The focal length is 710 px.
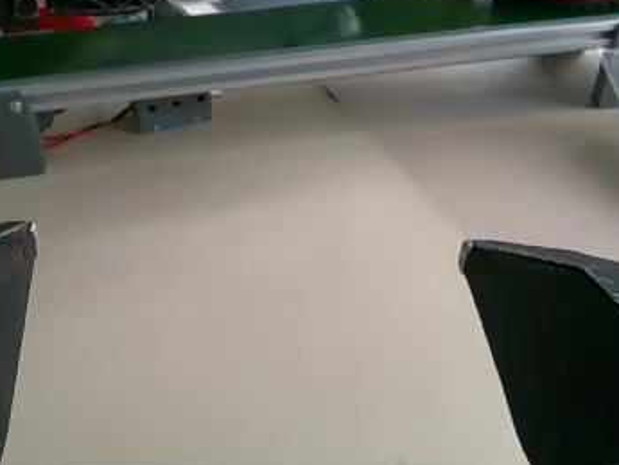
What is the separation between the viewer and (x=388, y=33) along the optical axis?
20.38 inches

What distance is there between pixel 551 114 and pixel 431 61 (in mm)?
105

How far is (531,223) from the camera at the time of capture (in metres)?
0.45

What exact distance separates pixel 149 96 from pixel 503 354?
16.22 inches

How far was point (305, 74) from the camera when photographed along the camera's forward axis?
0.50m

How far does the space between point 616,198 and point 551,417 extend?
415mm

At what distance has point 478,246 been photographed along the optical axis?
0.10 m

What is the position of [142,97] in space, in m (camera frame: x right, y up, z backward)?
(-0.113, 0.092, -0.474)

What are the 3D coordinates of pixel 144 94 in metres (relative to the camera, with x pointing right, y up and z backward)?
(-0.112, 0.094, -0.472)

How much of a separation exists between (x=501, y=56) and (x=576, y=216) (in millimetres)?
148

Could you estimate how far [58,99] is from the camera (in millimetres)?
452

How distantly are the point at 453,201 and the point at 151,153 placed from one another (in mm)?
209

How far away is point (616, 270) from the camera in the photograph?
8.1 cm

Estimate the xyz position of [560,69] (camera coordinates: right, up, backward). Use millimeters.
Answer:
(206, 136, -622)

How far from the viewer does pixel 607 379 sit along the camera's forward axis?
7.7 cm

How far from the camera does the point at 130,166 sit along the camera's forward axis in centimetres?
48.7

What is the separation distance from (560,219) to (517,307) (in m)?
0.38

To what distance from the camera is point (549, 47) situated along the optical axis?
0.54m
